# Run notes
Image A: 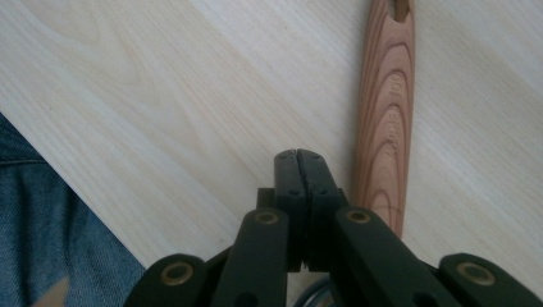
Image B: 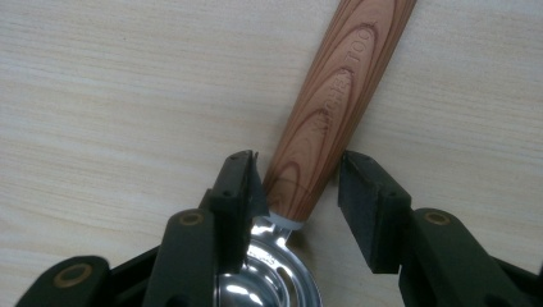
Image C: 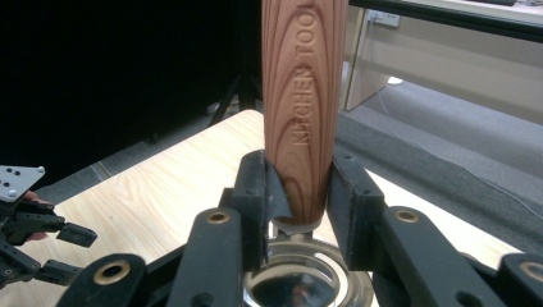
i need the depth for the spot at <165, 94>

1406 millimetres

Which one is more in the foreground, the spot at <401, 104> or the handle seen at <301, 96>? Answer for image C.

the handle seen at <301, 96>

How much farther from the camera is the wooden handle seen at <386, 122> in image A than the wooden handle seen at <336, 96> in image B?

23 millimetres

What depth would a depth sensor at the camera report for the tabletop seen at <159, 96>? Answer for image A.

136 millimetres

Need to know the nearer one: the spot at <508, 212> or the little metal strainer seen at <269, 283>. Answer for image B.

the little metal strainer seen at <269, 283>

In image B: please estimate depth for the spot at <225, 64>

112 millimetres

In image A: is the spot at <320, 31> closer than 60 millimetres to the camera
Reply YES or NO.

NO

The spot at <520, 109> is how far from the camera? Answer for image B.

104 millimetres

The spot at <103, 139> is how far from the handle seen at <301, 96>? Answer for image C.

1435 millimetres

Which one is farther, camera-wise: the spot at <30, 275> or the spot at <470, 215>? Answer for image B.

the spot at <30, 275>

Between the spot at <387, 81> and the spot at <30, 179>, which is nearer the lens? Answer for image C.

the spot at <30, 179>

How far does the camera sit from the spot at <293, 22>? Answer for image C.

77 millimetres

